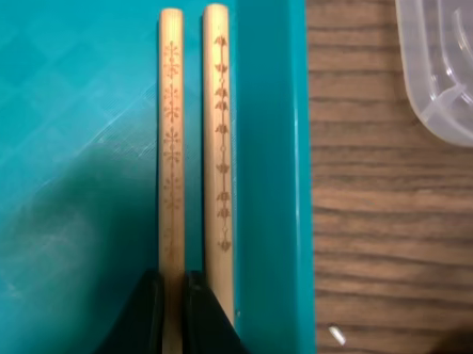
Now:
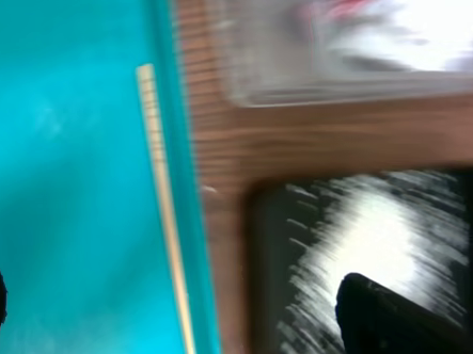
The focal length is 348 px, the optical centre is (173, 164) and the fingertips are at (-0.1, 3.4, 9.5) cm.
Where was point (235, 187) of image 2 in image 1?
[403, 340]
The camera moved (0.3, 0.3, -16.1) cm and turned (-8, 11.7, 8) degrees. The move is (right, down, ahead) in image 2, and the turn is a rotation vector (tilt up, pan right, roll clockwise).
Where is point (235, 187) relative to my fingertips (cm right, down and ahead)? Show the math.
Same point in image 1: (403, 340)
Lens distortion: small
With the camera's turn undone = (403, 340) rotated by (8, -11.7, -8) degrees = (319, 245)
Disparity in x = 319 - 235 = 84 px
Pixels from centre = 319 - 173 = 146 px
Depth = (focal length * move right - pixels from centre * move ahead) / disparity = (348 * 0.3 - 146 * (-16.1)) / 84 = (104.4 - (-2350.6)) / 84 = 2455 / 84 = 29.2 cm
Right of the camera = (x - centre x) * depth / focal length = (235 - 173) * 29.2 / 348 = 5.2 cm
Down from the camera = (y - centre y) * depth / focal length = (187 - 164) * 29.2 / 348 = 1.9 cm
Offset = (right, down, depth) - fingertips = (5.2, 1.9, 29.2) - (-0.1, 3.4, 9.5) = (5.3, -1.5, 19.7) cm
Between the fingers? no
